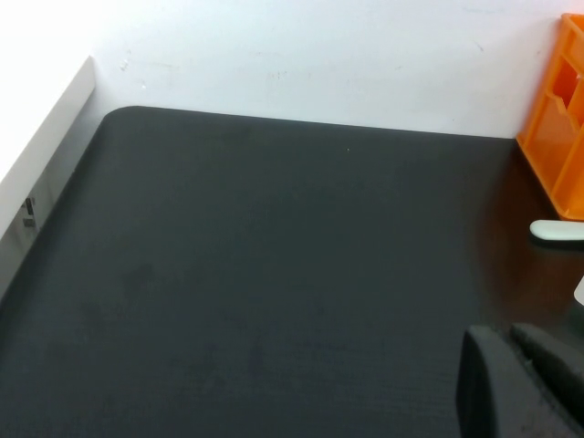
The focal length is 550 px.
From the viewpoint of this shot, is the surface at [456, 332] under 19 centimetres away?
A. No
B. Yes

A. No

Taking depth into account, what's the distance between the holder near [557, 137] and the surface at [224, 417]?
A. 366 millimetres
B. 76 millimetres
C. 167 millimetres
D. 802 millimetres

A. 366 millimetres

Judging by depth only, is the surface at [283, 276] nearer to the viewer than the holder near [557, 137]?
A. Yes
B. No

A. Yes

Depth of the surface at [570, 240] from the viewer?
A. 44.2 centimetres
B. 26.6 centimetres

A. 44.2 centimetres

